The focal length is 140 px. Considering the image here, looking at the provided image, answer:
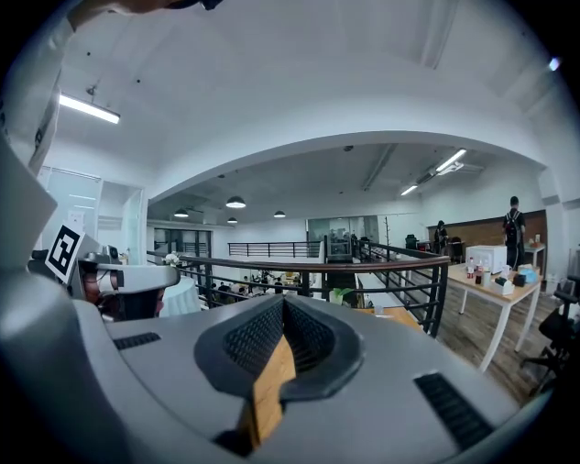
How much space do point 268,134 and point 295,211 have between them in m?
4.995

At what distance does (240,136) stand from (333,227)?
18.327ft

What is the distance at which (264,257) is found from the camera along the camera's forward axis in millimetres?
6805

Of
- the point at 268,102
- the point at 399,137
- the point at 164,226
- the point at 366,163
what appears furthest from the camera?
the point at 164,226

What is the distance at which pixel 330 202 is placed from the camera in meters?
5.951

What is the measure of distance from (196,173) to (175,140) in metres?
1.354

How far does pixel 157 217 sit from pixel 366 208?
8888 mm

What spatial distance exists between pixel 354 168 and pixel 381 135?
11.711 ft

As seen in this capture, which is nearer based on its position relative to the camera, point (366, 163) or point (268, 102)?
point (268, 102)

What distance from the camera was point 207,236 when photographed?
6832mm

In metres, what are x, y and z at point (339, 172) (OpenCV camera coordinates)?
(1.735, -2.055, 4.470)

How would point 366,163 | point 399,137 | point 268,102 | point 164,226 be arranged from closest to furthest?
point 399,137, point 268,102, point 366,163, point 164,226

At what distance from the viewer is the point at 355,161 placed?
12.459 feet

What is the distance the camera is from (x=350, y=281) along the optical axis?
5.400 m

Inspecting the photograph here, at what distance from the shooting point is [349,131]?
1069mm

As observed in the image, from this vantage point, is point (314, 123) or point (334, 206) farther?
point (334, 206)

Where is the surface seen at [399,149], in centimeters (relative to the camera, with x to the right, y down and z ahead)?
(298.5, -220.7, 287.4)

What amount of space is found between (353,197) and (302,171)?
8.867 feet

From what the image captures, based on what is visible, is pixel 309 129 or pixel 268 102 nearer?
pixel 309 129

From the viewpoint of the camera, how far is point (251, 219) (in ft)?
22.214

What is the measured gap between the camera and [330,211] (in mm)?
5952

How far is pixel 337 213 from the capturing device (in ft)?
19.272

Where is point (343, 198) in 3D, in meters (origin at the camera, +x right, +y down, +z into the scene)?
(2.346, -1.467, 5.805)
